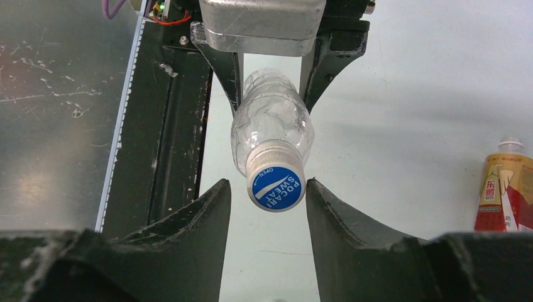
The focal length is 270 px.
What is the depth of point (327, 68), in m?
0.177
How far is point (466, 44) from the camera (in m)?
0.540
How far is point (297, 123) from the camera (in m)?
0.176
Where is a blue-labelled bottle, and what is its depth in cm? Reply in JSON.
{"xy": [273, 131], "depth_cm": 16.3}
